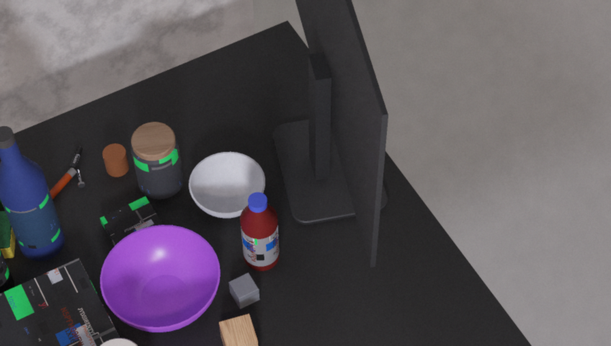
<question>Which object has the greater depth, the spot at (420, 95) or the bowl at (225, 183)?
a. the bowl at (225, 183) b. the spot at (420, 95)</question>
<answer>b.</answer>
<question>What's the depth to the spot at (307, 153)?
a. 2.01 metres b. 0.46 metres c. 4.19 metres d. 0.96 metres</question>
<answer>a.</answer>
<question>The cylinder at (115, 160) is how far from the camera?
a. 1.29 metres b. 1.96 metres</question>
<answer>b.</answer>
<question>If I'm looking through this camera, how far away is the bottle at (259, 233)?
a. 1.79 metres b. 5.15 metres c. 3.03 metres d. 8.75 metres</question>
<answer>a.</answer>
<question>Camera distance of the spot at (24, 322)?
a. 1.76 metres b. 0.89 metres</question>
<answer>a.</answer>
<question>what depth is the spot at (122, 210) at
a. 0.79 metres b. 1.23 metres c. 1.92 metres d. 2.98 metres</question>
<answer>c.</answer>
